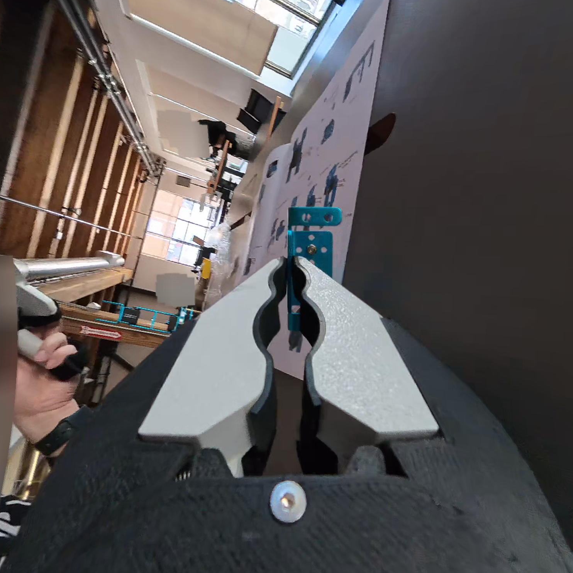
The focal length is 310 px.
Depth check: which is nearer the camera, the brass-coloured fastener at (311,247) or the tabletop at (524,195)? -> The closer one is the tabletop.
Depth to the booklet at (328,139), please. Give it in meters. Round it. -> It's 0.28m away.
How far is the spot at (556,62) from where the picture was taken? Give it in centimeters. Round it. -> Estimated at 9cm.
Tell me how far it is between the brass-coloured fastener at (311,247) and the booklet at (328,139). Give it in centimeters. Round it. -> About 17cm apart.
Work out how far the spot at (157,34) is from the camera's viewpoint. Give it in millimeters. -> About 4565mm from the camera.
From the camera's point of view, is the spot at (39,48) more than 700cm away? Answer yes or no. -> no
